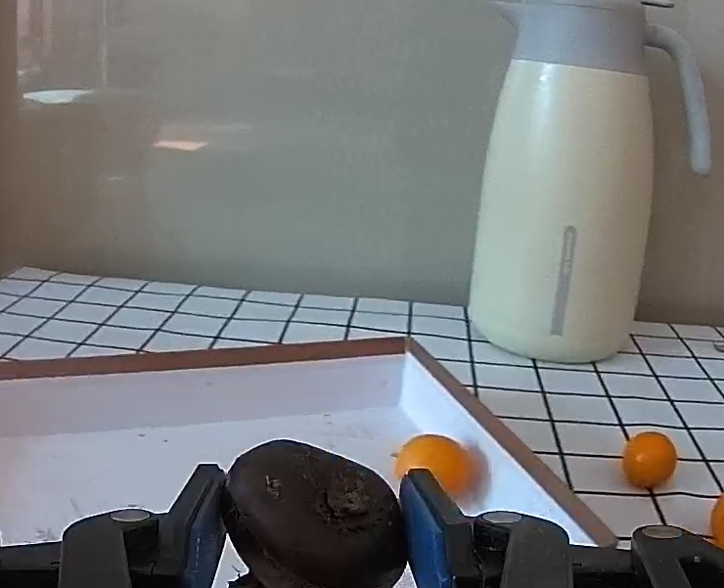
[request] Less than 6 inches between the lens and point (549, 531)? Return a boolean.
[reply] true
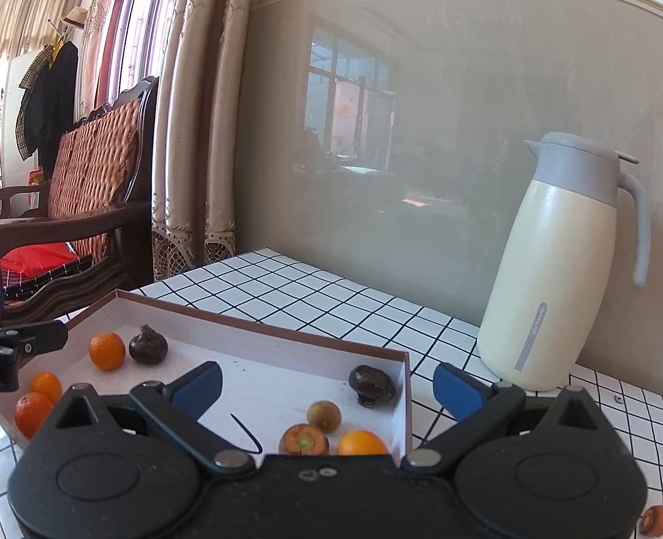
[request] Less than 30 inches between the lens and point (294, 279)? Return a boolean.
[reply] true
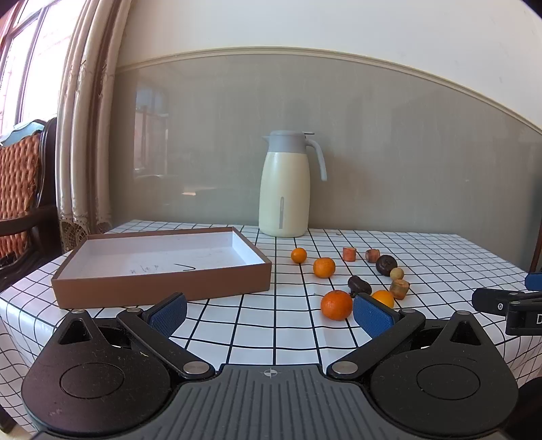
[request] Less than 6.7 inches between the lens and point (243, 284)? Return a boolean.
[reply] false
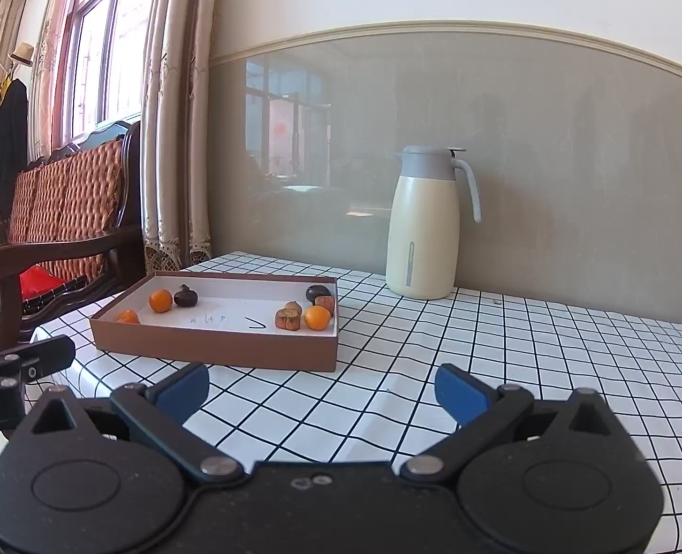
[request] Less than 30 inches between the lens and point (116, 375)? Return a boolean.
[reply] true
